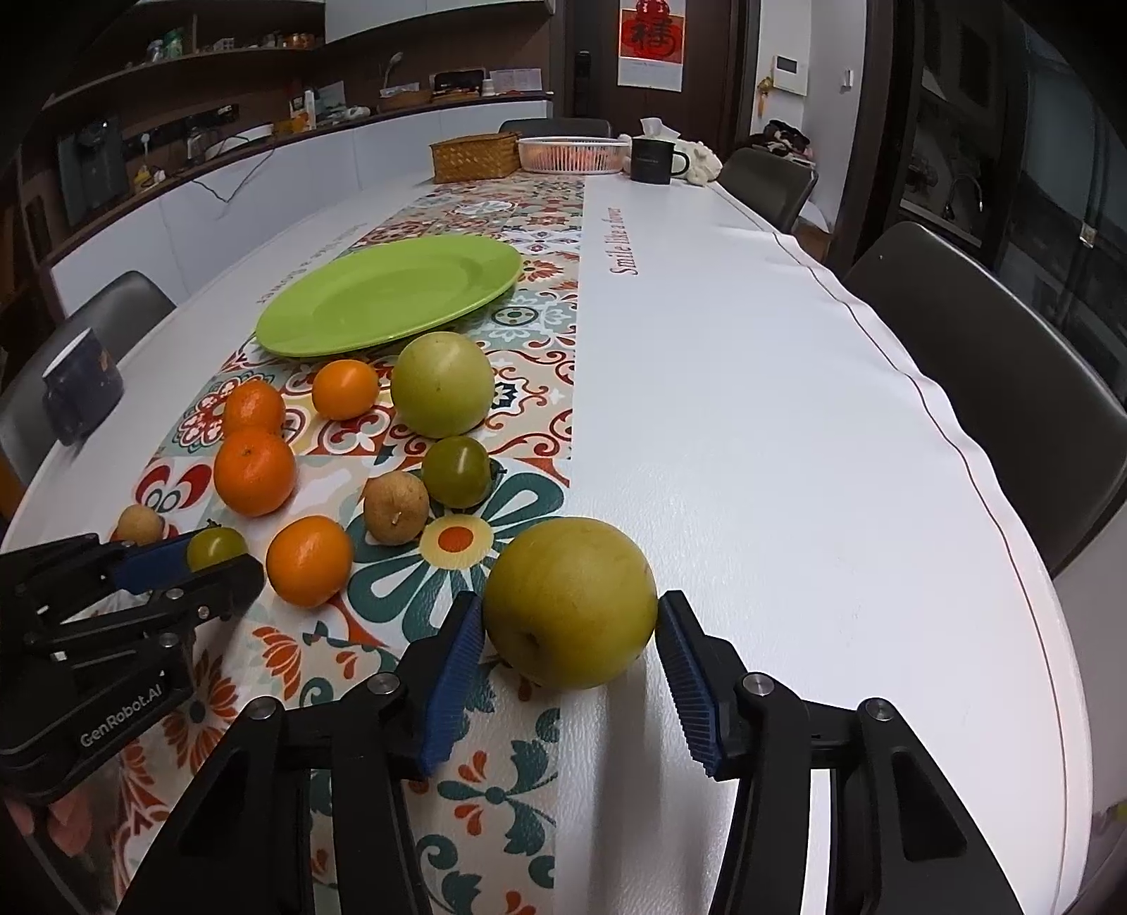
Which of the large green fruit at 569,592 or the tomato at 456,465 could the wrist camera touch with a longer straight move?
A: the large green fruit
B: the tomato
B
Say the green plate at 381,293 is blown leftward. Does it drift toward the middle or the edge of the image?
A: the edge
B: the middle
A
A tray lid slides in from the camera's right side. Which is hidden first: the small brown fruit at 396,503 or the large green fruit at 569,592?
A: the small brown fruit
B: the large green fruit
B
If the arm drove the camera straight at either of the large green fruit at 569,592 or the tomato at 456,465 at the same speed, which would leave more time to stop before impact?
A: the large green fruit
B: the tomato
B
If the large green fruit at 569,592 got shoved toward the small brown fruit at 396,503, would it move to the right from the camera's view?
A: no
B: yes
A
